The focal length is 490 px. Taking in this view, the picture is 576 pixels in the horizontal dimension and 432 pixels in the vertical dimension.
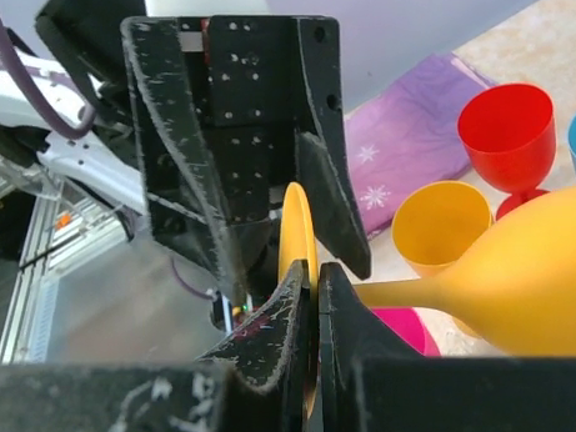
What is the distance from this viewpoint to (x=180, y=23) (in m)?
0.21

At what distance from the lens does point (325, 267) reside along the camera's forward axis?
0.13 meters

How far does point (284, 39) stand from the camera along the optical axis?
0.741 ft

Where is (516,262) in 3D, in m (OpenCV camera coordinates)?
(0.074, 0.015, 0.153)

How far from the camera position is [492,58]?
695 mm

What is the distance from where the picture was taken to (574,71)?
1.983 ft

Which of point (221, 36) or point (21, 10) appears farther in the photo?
point (21, 10)

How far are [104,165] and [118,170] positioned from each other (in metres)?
0.01

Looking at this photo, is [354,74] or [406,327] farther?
[354,74]

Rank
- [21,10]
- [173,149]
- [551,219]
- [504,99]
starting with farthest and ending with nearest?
[21,10], [504,99], [173,149], [551,219]

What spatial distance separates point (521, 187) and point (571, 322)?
0.33 meters

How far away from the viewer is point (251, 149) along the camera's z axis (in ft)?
0.78

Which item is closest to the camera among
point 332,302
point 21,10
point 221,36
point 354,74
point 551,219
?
point 332,302

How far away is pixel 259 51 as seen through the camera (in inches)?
8.80

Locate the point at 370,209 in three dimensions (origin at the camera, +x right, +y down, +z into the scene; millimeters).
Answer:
(107, -9, 627)

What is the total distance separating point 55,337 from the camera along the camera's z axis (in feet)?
2.81

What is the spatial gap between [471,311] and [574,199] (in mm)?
52

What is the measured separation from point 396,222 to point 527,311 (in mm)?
267

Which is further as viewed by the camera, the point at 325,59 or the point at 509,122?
the point at 509,122

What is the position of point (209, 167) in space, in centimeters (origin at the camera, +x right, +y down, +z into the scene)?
(-3.0, -1.9, 19.3)

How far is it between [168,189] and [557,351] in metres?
0.17

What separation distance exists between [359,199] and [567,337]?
505mm

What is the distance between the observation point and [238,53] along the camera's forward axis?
0.22 meters
